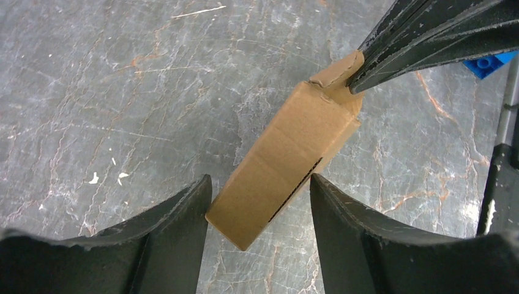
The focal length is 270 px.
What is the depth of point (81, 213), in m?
0.231
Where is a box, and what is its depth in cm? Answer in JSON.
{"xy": [314, 124], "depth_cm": 10.8}
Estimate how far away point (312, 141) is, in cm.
10.9
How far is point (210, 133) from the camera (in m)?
0.272
